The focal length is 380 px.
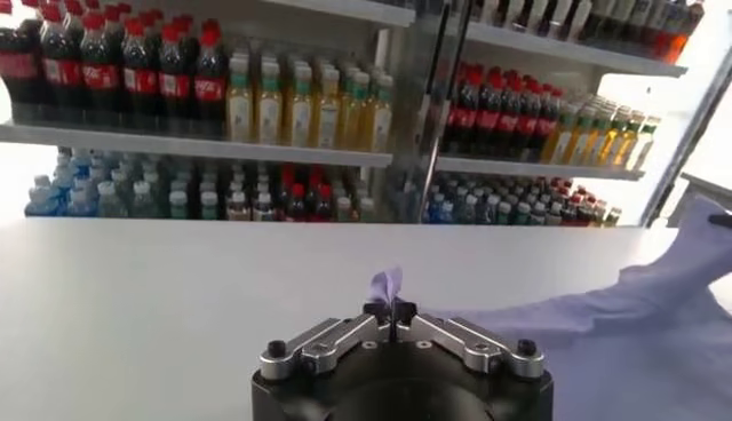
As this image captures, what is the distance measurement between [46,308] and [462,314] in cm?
35.1

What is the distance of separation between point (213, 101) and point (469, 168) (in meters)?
0.727

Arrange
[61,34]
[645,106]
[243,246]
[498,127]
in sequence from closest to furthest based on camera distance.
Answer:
[243,246] < [61,34] < [498,127] < [645,106]

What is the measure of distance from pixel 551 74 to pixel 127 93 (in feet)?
4.790

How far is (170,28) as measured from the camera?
83.6cm

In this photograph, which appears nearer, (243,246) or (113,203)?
(243,246)

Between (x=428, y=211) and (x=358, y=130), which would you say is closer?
(x=358, y=130)

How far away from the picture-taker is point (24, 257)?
0.339 m

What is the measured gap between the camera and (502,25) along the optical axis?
3.378 feet

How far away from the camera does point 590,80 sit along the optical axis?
1.557 m

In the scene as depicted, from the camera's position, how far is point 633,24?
113.0 cm

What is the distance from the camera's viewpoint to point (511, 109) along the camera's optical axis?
1110 millimetres

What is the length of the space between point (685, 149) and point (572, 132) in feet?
1.356

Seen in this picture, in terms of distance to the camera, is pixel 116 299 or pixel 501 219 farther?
pixel 501 219

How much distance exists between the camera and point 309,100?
0.938m

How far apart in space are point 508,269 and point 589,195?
1138 millimetres

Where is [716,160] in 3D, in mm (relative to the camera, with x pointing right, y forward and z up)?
(1862, 1988, 298)

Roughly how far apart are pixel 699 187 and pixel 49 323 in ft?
5.186

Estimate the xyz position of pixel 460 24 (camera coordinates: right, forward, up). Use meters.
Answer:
(0.208, 0.829, 0.424)

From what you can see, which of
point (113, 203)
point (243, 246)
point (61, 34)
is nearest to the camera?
point (243, 246)

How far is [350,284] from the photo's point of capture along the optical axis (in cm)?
38.8

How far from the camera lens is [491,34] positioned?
100.4 cm

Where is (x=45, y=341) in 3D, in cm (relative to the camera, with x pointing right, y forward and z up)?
(-23.1, 26.9, -8.9)
